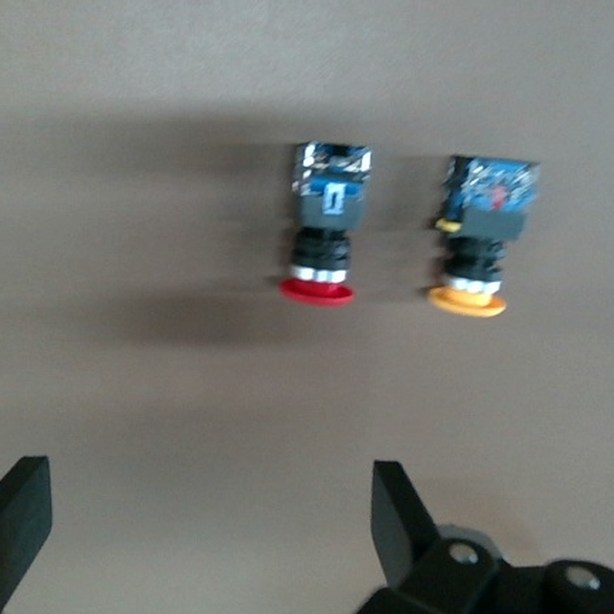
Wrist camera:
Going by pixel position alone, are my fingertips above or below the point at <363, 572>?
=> above
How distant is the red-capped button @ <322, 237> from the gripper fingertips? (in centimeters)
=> 13.9 cm
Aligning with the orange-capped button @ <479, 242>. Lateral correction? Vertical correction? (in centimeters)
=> 12.7 cm to the right / 6.2 cm up
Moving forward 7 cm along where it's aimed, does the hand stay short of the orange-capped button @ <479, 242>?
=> yes
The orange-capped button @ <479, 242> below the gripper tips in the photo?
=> no
